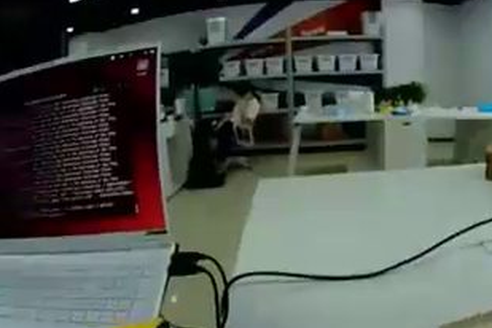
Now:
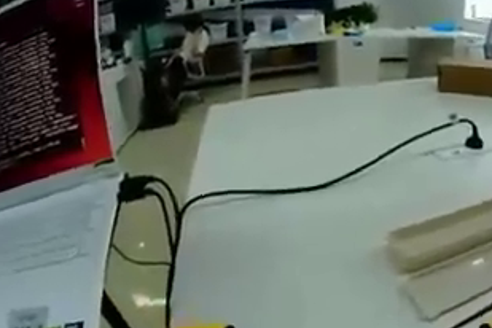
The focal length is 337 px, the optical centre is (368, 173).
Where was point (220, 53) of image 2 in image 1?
[270, 122]
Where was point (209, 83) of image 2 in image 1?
[257, 151]
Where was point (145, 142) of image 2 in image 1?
[192, 202]
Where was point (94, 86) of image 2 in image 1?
[152, 157]
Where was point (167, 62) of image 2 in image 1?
[218, 125]
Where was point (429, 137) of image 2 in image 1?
[476, 230]
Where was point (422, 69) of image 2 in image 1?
[469, 150]
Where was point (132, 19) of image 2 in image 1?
[186, 79]
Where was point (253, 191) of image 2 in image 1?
[302, 276]
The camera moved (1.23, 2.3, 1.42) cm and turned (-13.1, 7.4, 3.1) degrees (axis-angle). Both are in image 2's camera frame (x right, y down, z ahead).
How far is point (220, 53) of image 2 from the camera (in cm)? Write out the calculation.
Match in image 1: (270, 122)
Lens distortion: too large to triangulate
Estimated depth ≈ 465.8 cm
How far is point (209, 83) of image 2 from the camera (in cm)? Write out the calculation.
Match in image 1: (257, 151)
Lens distortion: too large to triangulate
Estimated depth ≈ 456.4 cm
